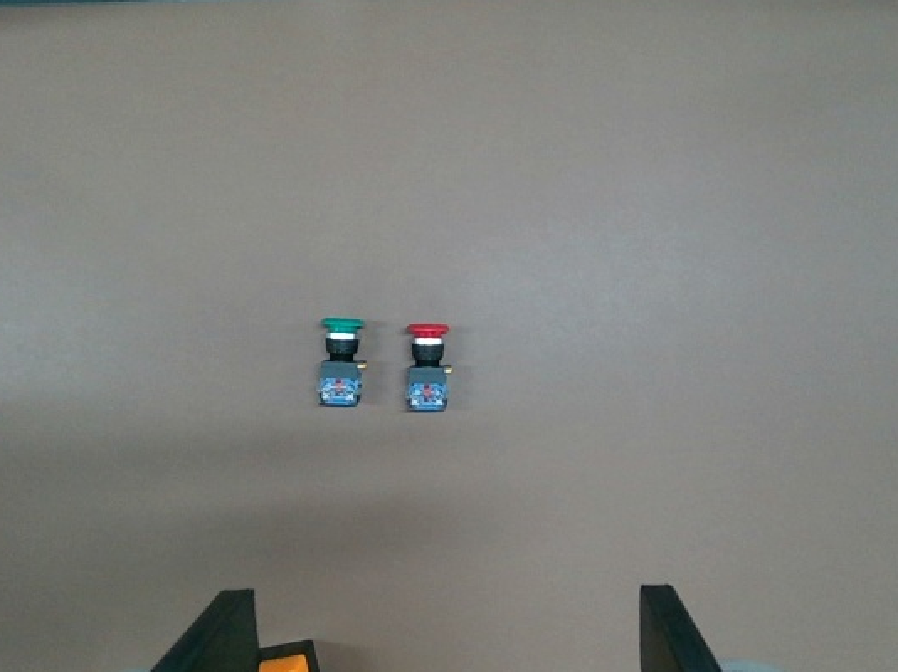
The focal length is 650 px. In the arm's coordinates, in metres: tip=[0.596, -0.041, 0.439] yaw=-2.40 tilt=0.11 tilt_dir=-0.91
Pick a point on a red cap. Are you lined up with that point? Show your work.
Red cap: at (422, 330)
Spot straight below the gripper: (471, 423)
Error right in the picture ≈ -0.043 m
Error up in the picture ≈ 0.087 m
Picture right, in the arm's axes = (cos(yaw), sin(yaw)) = (cos(-2.40), sin(-2.40)) = (-0.737, -0.675)
Picture up, in the arm's axes = (-sin(yaw), cos(yaw)) = (0.675, -0.737)
Move = error right × picture right + error up × picture up = -0.043 × (-0.737, -0.675) + 0.087 × (0.675, -0.737) = (0.090, -0.035) m
Target = tip + move = (0.596, -0.041) + (0.090, -0.035) = (0.686, -0.076) m
Distance to move = √(0.090² + (-0.035)²) = 0.097 m
Lined up (within 0.02 m)? 0.097 ≥ 0.02, so no
